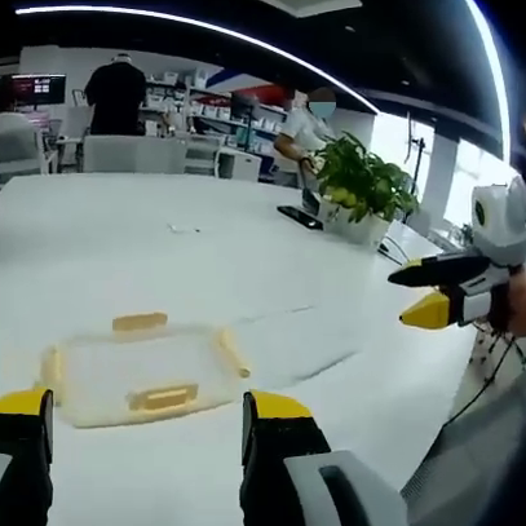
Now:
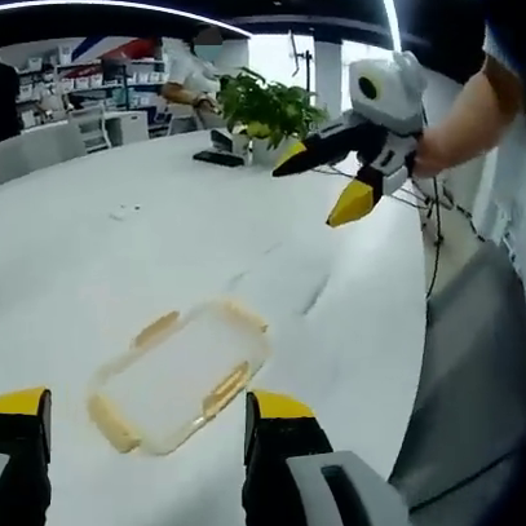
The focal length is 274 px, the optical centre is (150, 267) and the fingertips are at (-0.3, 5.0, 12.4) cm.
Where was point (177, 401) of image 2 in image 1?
[112, 389]
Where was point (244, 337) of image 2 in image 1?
[219, 371]
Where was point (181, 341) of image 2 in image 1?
[158, 346]
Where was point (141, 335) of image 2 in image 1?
[120, 320]
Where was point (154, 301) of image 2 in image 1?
[158, 305]
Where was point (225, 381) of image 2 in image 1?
[163, 390]
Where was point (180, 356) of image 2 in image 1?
[148, 357]
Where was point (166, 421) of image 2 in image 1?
[95, 402]
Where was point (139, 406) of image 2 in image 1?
[83, 378]
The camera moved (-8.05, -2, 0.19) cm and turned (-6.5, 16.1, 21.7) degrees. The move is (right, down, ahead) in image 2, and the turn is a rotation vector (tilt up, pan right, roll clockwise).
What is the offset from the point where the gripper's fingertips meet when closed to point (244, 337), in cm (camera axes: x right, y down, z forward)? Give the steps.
Match in image 1: (219, 371)
Lens distortion: small
Without the rotation = (219, 371) rotated by (6.5, -16.1, -21.7) degrees = (167, 317)
Parallax in x = 167 - 244 = -77 px
Pixels from centre = 167 - 150 = 17 px
Depth = (focal length * move right - pixels from centre * move ahead) / parallax = (274 * (-8.05) - 17 * 0.19) / (-77) = (-2205.7 - 3.23) / (-77) = -2208.93 / (-77) = 28.7 cm
Right of the camera: about 10.6 cm
Down from the camera: about 7.9 cm
Offset = (right, down, depth) - fingertips = (10.6, 7.9, 28.7) - (-0.3, 5.0, 12.4) = (10.9, 2.9, 16.3) cm
Would closing now pinch that exact spot? no
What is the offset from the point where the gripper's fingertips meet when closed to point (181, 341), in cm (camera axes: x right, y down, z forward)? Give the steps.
Match in image 1: (158, 346)
Lens distortion: small
Without the rotation = (158, 346) rotated by (6.5, -16.1, -21.7) degrees = (105, 321)
Parallax in x = 105 - 181 = -76 px
Pixels from centre = 105 - 150 = -45 px
Depth = (focal length * move right - pixels from centre * move ahead) / parallax = (274 * (-8.05) - (-45) * 0.19) / (-76) = (-2205.7 - (-8.55)) / (-76) = -2197.15 / (-76) = 28.9 cm
Right of the camera: about 3.4 cm
Down from the camera: about 8.1 cm
Offset = (right, down, depth) - fingertips = (3.4, 8.1, 28.9) - (-0.3, 5.0, 12.4) = (3.7, 3.1, 16.5) cm
Would closing now pinch that exact spot? no
